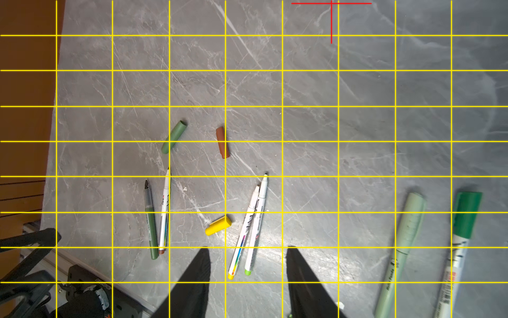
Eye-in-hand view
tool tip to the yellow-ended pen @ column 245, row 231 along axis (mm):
109
